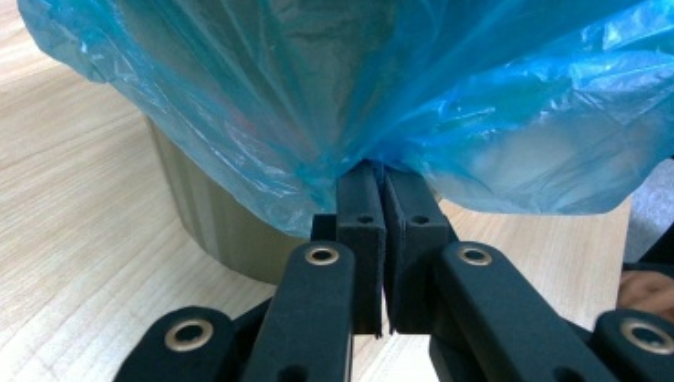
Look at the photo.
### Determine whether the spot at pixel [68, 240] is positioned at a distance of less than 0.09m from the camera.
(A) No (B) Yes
A

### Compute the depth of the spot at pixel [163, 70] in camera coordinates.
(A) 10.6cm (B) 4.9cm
A

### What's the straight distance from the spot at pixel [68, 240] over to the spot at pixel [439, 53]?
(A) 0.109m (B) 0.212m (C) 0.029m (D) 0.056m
B

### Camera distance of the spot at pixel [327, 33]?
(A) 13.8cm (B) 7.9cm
B

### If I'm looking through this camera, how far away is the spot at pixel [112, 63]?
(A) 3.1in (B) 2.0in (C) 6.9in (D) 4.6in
D

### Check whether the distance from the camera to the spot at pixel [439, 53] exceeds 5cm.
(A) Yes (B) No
A

